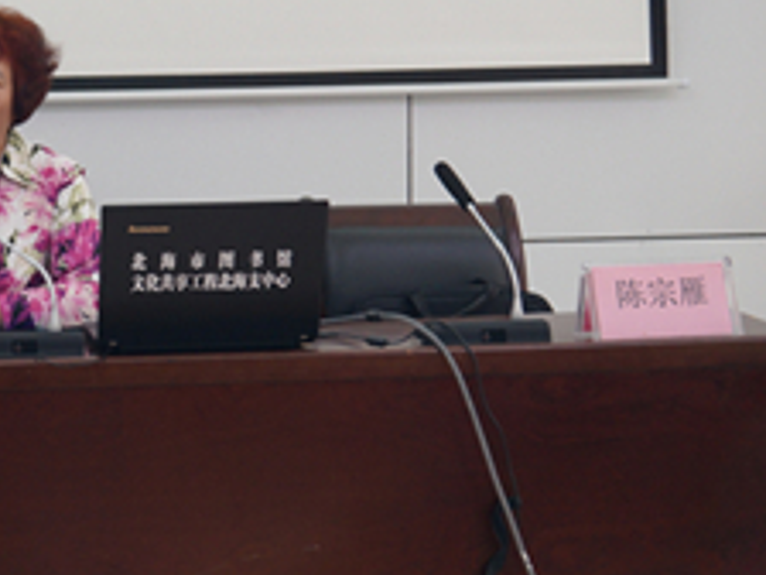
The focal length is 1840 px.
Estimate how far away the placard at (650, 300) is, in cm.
280.3
